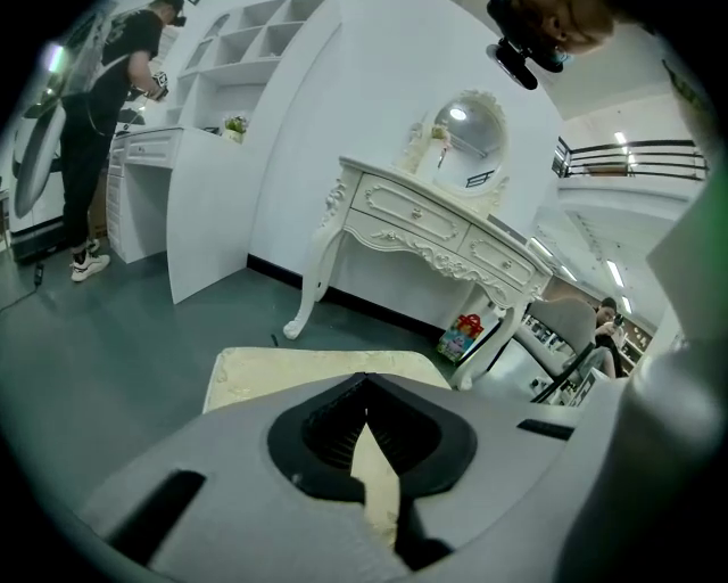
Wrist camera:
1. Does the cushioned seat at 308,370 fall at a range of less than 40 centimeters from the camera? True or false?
True
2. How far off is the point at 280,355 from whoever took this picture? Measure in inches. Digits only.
7.5
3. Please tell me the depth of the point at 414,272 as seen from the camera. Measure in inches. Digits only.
41.8
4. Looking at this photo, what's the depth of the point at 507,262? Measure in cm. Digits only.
54.1
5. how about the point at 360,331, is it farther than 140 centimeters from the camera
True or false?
False
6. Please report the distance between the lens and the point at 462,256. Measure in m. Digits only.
0.571
